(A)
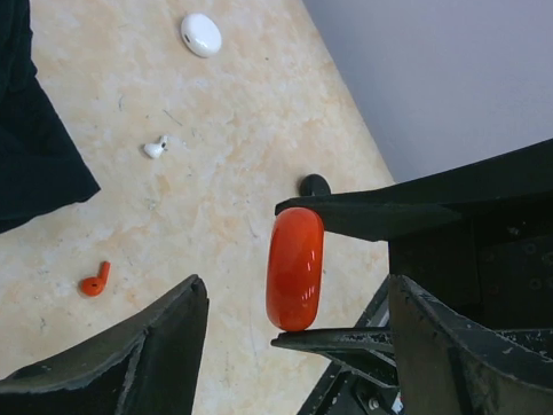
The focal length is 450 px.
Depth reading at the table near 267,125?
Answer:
It's about 22.5 in away.
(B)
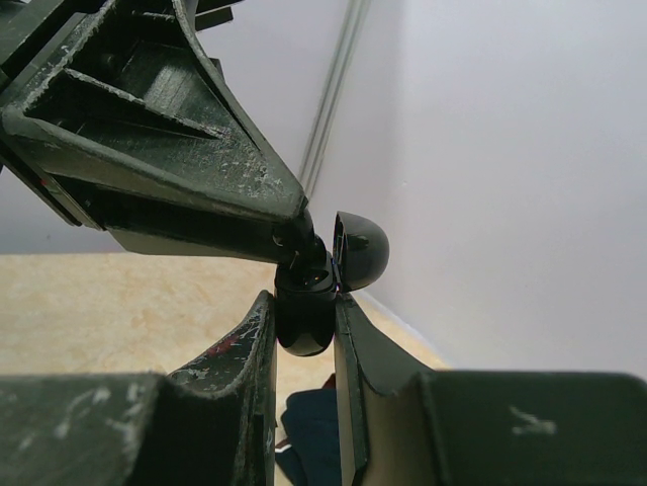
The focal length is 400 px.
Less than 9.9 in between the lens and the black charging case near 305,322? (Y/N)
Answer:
Y.
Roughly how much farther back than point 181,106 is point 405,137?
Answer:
25.6 in behind.
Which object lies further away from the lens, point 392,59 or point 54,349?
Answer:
I'd go with point 392,59.
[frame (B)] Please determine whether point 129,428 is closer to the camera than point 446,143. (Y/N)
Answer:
Y.
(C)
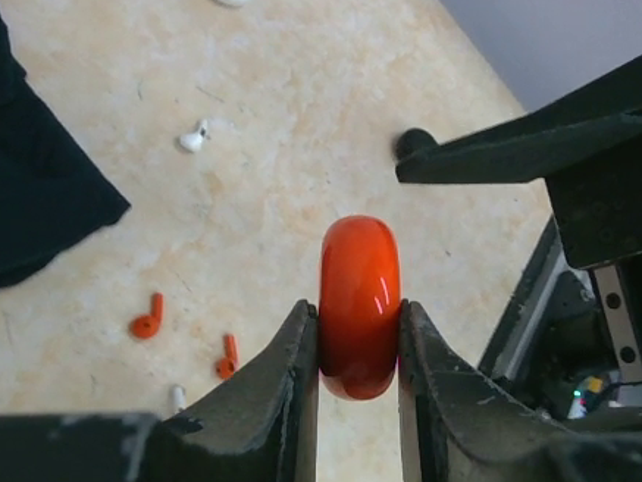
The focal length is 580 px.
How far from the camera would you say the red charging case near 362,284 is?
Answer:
5.3 in, roughly.
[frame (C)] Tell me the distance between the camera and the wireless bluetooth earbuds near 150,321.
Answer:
The wireless bluetooth earbuds near 150,321 sit about 14.4 in away.
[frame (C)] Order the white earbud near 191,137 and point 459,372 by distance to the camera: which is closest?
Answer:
Going with point 459,372.
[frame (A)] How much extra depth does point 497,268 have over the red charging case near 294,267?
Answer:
The gap is 1.2 in.
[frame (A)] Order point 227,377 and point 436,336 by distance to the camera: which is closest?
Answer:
The closer one is point 436,336.
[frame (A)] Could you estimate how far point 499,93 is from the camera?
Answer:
That's 26.8 in.
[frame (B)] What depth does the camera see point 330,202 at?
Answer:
Looks like 37.2 in.
